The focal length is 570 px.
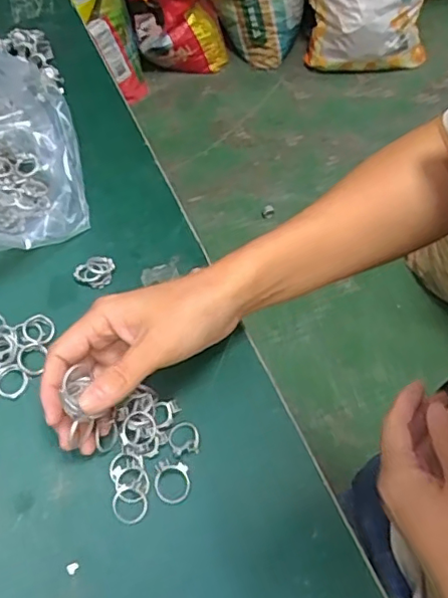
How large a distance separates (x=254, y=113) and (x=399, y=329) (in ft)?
2.61

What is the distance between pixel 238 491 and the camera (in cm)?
34.8

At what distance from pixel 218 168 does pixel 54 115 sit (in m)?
1.08

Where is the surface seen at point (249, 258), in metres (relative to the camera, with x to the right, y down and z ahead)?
(0.016, -0.025, 0.357)

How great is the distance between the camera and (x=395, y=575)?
1.387ft

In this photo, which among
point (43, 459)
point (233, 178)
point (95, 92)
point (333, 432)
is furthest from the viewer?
point (233, 178)

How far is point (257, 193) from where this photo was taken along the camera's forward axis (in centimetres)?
144.3

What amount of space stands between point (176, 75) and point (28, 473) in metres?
1.59

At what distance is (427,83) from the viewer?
170.7cm

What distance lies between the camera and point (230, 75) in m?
1.75

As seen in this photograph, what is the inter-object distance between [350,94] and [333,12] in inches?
9.37

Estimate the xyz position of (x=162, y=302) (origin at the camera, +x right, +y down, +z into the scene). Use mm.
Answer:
(-36, 1, 335)

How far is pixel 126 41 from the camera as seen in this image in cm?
161.2

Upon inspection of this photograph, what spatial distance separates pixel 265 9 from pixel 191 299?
159.1 centimetres

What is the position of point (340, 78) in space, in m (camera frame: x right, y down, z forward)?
(0.354, -0.673, 1.732)

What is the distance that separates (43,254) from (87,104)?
18.5 centimetres

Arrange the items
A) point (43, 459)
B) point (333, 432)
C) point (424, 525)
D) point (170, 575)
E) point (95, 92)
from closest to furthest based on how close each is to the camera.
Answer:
point (424, 525) < point (170, 575) < point (43, 459) < point (95, 92) < point (333, 432)

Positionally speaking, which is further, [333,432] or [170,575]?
[333,432]

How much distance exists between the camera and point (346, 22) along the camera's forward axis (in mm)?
1592

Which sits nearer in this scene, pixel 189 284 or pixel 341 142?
pixel 189 284

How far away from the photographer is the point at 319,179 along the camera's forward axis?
1.50 meters

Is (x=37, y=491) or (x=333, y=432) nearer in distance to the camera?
(x=37, y=491)

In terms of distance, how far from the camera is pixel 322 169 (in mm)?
1512
